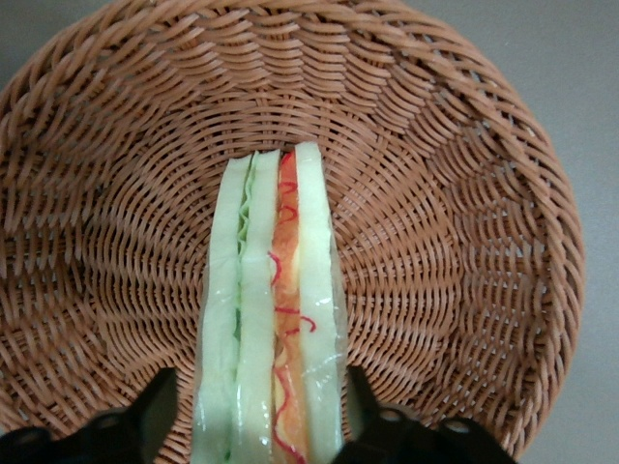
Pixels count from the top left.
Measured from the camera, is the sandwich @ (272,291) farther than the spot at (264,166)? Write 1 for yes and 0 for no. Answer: 0
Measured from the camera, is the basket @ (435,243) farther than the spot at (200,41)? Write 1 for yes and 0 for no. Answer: 1
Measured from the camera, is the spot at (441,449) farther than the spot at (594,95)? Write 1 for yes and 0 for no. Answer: 0
